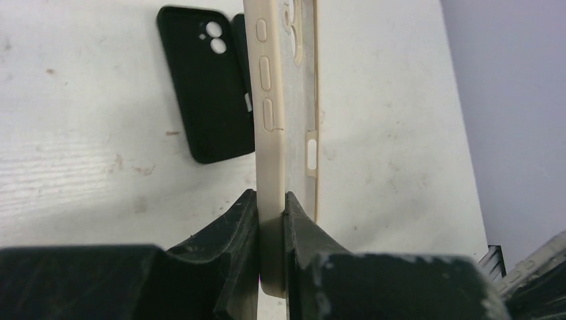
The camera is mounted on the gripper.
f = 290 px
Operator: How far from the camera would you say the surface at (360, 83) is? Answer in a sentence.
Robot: That's 46 centimeters.
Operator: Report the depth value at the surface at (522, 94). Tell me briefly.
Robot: About 65 centimeters from the camera.
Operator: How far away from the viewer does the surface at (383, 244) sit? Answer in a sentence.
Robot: The depth is 44 centimeters.
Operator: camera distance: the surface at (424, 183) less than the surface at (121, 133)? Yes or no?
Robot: no
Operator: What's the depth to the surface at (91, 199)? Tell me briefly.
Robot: Maybe 22 centimeters.
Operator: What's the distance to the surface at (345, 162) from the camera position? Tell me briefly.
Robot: 41 centimeters, roughly.
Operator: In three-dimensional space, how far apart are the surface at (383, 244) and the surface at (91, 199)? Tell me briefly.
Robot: Around 39 centimeters.
